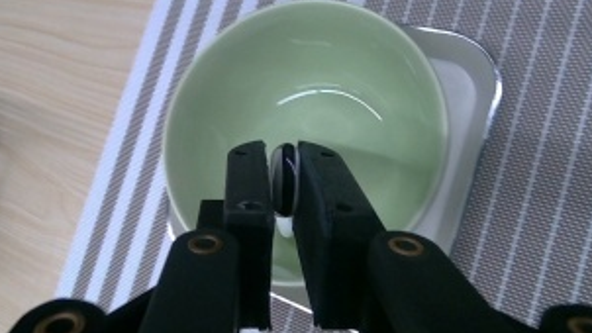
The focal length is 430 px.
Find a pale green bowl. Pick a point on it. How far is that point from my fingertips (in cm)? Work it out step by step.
Where the fingertips would meet: at (270, 169), depth ≈ 11.2 cm
Pale green bowl: at (314, 73), depth ≈ 22.1 cm
Ahead = object depth - fingertip depth = 22.1 - 11.2 = 10.9 cm
Right of the fingertips ≈ 3.2 cm
Down from the fingertips ≈ -4.3 cm
Straight-line distance = √(ahead² + right² + down²) = √(10.9² + 3.2² + (-4.3)²) = 12.1 cm
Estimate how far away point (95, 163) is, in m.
0.306
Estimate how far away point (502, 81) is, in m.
0.210
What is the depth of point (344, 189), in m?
0.088
